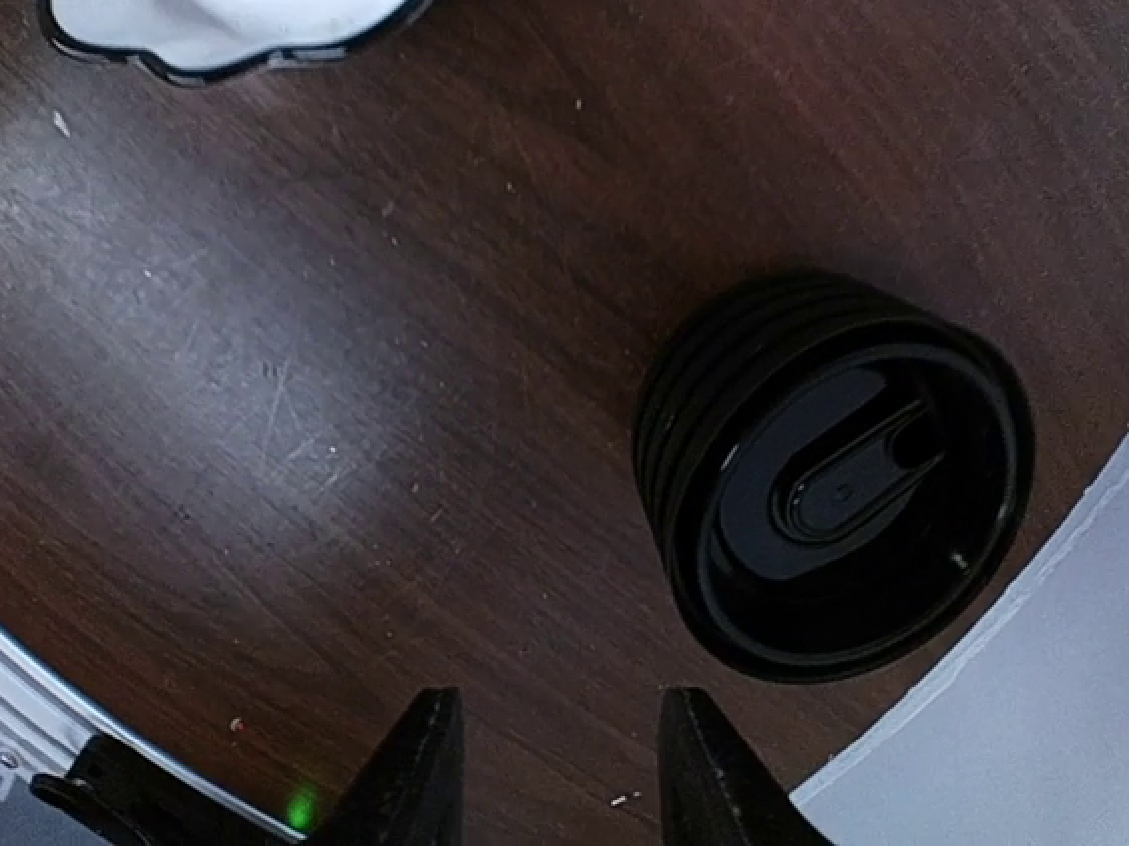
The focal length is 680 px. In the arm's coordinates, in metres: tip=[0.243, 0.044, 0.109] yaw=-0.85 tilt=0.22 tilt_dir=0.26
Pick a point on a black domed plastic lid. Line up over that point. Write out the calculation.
Black domed plastic lid: pixel (833, 452)
Going straight down, the gripper lands at: (523, 478)
Offset right in the picture ≈ 0.067 m
Offset up in the picture ≈ 0.021 m
Picture right, in the arm's axes = (cos(yaw), sin(yaw)) = (cos(-0.85), sin(-0.85)) = (0.660, -0.751)
Picture up, in the arm's axes = (-sin(yaw), cos(yaw)) = (0.751, 0.660)
Move = offset right × picture right + offset up × picture up = 0.067 × (0.660, -0.751) + 0.021 × (0.751, 0.660) = (0.060, -0.036) m
New position = tip + move = (0.243, 0.044) + (0.060, -0.036) = (0.303, 0.008) m
Length of the move = √(0.060² + (-0.036)²) = 0.070 m
Already lined up (within 0.02 m)? 0.070 ≥ 0.02, so no
